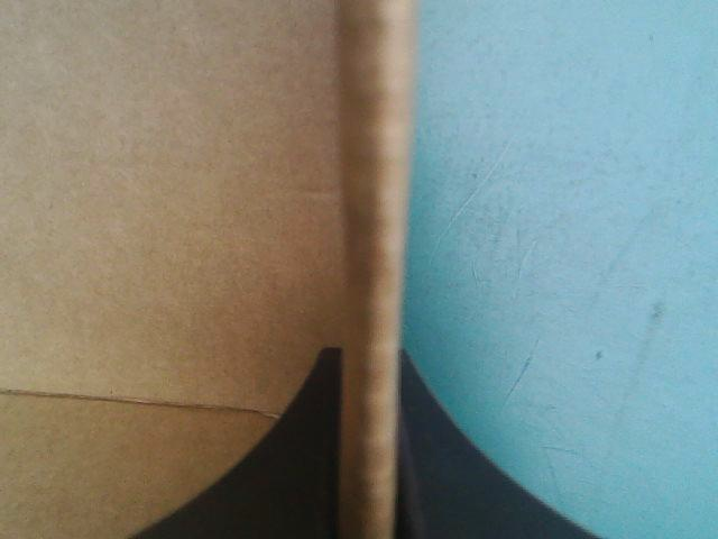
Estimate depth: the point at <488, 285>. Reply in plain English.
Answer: The depth is 304 mm.
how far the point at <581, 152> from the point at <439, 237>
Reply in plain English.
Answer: I'd say 88 mm.
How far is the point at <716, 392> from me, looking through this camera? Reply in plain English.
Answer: About 288 mm from the camera.
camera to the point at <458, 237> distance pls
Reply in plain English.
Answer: It's roughly 306 mm from the lens.
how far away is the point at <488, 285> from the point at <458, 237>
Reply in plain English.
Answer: I'd say 31 mm.
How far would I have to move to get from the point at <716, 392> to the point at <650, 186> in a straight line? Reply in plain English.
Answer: roughly 111 mm
